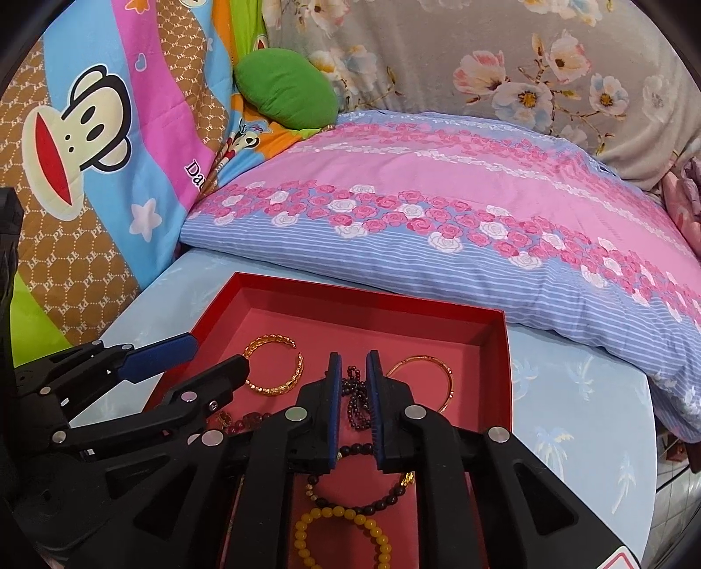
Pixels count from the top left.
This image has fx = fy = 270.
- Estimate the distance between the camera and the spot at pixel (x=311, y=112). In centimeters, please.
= 62.7
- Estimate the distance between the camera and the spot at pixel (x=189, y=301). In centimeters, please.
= 29.3
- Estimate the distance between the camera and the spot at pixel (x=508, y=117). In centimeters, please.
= 66.3
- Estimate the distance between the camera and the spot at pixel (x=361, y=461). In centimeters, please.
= 16.2
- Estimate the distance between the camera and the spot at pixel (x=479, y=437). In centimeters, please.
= 7.0
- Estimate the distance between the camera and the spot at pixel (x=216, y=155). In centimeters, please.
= 42.8
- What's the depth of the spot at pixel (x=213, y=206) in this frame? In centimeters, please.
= 39.4
